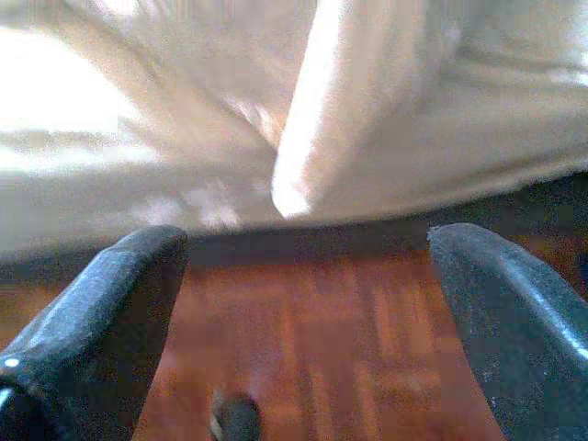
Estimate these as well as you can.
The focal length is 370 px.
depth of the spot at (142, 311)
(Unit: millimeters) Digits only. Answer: 70
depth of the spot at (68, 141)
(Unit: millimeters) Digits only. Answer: 260
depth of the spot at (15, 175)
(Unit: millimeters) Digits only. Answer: 270
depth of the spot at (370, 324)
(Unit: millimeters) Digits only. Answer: 706
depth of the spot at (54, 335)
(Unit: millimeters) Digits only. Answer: 56
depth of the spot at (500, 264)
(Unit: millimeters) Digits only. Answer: 71
